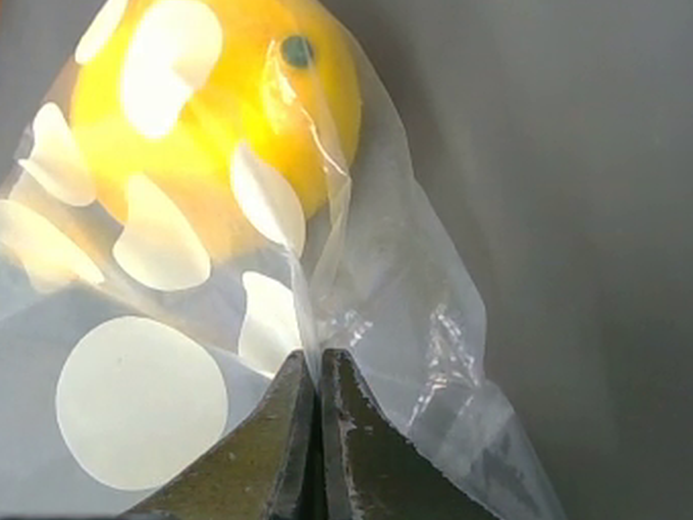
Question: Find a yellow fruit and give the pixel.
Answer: 221,107

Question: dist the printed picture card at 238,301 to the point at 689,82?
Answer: Not in frame.

